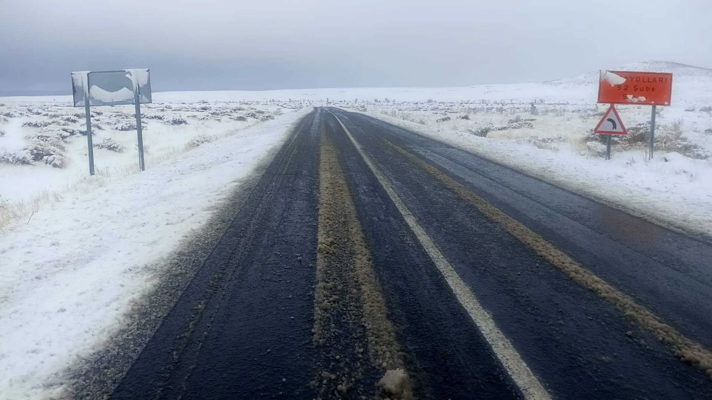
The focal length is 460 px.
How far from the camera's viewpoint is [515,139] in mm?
20562

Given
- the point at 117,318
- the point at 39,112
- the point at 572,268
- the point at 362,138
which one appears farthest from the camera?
the point at 39,112

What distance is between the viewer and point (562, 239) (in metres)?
5.73

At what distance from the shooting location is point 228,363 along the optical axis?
3.09m

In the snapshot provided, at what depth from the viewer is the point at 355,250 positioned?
17.2 feet

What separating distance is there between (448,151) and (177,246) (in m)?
10.7

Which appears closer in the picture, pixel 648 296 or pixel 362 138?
pixel 648 296

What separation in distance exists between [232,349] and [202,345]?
0.80ft

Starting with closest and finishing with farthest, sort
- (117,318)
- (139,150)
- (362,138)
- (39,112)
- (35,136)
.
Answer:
(117,318)
(139,150)
(362,138)
(35,136)
(39,112)

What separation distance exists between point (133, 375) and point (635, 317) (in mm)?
3770

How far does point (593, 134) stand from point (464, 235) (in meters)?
16.4

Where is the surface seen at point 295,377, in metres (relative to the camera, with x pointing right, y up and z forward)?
(-0.39, -1.14, 2.94)

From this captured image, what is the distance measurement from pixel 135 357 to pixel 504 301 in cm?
294

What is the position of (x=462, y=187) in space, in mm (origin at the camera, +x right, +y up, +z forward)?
(2088, 235, 8891)

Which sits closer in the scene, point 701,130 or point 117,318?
point 117,318

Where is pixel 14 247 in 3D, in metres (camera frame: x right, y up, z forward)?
(-4.40, -0.61, 5.86)

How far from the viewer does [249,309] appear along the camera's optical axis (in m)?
3.89

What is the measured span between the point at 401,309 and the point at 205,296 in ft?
5.82

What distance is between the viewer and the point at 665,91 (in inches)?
507

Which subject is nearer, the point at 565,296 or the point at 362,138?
the point at 565,296

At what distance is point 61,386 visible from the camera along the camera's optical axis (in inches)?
117

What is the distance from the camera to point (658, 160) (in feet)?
41.3

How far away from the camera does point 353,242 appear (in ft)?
18.2
